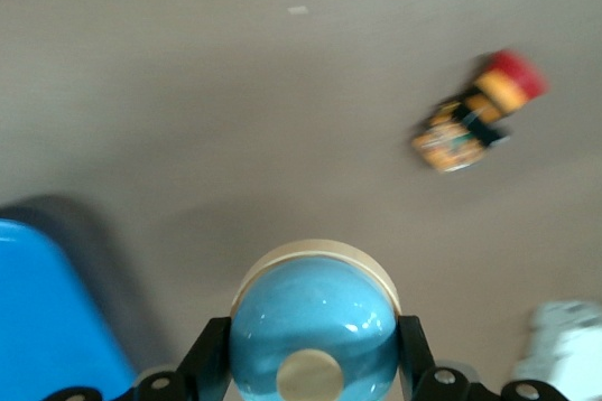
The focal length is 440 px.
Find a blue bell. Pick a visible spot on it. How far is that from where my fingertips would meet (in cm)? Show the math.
Where the fingertips would meet: at (313, 335), depth ≈ 16.4 cm
Blue bell: at (314, 347), depth ≈ 13.2 cm
Forward = object depth − fingertip depth = 13.2 − 16.4 = -3.2 cm
Right of the fingertips ≈ 0.2 cm
Down from the fingertips ≈ -0.8 cm
Total distance = √(forward² + right² + down²) = √((-3.2)² + 0.2² + (-0.8)²) = 3.3 cm
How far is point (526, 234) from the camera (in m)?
0.320
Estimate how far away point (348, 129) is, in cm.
28.4
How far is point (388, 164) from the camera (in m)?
0.293
